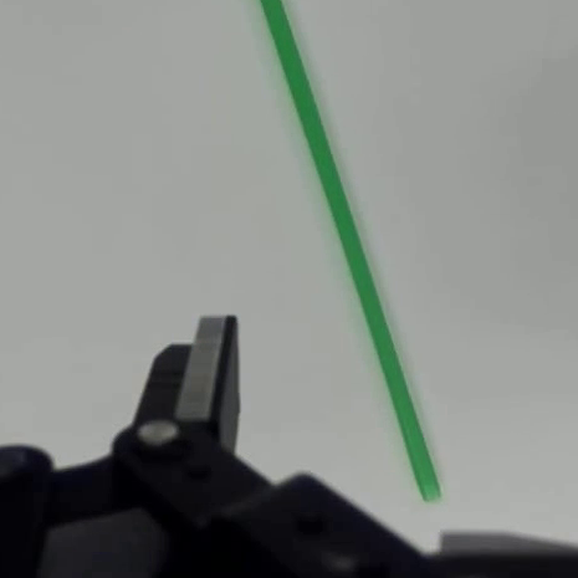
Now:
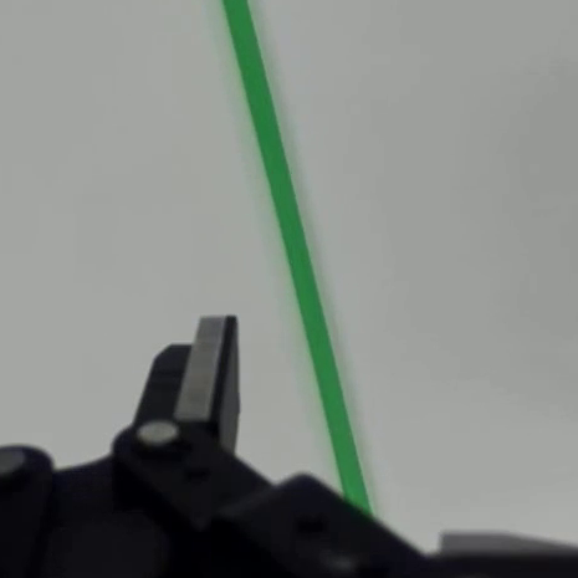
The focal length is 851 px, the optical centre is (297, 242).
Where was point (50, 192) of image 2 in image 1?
[134, 195]
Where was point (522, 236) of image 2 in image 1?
[527, 201]
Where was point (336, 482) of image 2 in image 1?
[388, 413]
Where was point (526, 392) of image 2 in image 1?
[538, 327]
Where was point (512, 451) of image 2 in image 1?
[530, 376]
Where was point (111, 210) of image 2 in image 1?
[187, 206]
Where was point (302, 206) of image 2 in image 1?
[346, 191]
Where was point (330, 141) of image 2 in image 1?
[365, 135]
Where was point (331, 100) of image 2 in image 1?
[364, 101]
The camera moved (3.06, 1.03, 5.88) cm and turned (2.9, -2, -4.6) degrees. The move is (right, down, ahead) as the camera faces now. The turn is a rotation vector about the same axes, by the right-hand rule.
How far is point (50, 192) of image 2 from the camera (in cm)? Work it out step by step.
Match in image 1: (134, 195)
Lens distortion: small
Corrected for the turn = (134, 195) rotated by (-2.9, 2, 4.6) degrees = (167, 227)
Parallax in x = 167 − 50 = 117 px
Pixels from centre = 167 − 297 = -130 px
Depth = (focal length × move right − pixels from centre × move ahead) ÷ parallax = (851 × 3.06 − (-130) × 5.88) ÷ 117 = (2604.06 − (-764.4)) ÷ 117 = 3368.46 ÷ 117 = 28.8 cm
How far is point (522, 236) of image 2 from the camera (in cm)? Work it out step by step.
Match in image 1: (527, 201)
Lens distortion: small
Corrected for the turn = (527, 201) rotated by (-2.9, 2, 4.6) degrees = (560, 264)
Parallax in x = 560 − 522 = 38 px
Pixels from centre = 560 − 297 = 263 px
Depth = (focal length × move right − pixels from centre × move ahead) ÷ parallax = (851 × 3.06 − 263 × 5.88) ÷ 38 = (2604.06 − 1546.44) ÷ 38 = 1057.62 ÷ 38 = 27.8 cm
